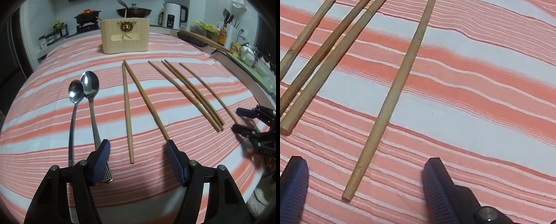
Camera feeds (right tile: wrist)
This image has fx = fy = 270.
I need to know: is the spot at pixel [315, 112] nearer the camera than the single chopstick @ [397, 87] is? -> yes
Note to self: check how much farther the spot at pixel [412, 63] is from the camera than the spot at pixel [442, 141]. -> ~0.036 meters
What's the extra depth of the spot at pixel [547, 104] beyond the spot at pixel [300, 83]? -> ~0.028 meters
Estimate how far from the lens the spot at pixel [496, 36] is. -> ~0.220 meters
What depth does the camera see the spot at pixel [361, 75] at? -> ~0.165 meters
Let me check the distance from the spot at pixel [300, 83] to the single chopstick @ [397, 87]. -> ~0.060 meters
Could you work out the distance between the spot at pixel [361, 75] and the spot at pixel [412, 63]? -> ~0.037 meters
